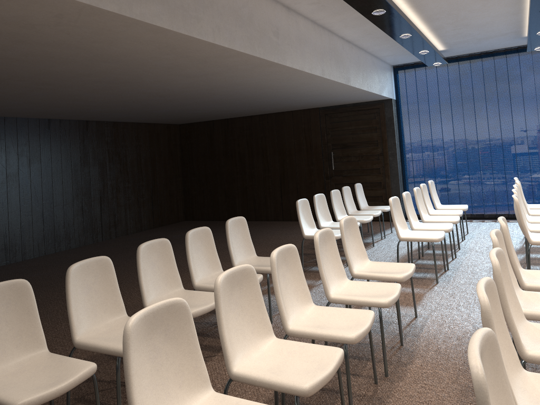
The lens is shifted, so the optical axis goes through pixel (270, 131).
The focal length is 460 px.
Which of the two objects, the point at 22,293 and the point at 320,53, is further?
the point at 320,53

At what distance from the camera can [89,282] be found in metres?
2.99

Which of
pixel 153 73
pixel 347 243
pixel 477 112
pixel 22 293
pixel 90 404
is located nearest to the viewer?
pixel 22 293

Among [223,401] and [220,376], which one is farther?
[220,376]

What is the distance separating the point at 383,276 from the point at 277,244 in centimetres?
420

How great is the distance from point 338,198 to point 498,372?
5.72m

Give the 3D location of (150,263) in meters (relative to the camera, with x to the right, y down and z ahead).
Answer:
(-0.91, 1.01, 3.52)

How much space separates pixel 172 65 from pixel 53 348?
2.74m

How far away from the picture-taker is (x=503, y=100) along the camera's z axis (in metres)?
8.53

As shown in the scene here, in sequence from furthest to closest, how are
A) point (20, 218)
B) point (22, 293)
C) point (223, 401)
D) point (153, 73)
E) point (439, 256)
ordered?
point (20, 218)
point (439, 256)
point (153, 73)
point (22, 293)
point (223, 401)

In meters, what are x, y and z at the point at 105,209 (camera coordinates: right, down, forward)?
(-3.40, 1.62, 9.53)

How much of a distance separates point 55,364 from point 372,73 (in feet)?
22.3

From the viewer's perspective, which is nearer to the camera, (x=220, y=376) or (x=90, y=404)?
(x=90, y=404)

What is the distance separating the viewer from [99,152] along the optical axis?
9.55 m

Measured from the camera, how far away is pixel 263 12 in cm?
474

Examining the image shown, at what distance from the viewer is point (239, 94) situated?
7.14 meters

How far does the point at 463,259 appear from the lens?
588 centimetres

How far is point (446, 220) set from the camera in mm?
6097

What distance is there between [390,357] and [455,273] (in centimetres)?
234

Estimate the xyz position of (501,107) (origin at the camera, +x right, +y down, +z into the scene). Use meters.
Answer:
(4.27, -0.44, 8.54)

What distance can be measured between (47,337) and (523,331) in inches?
151

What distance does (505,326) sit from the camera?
2015mm

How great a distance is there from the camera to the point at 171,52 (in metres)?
4.13
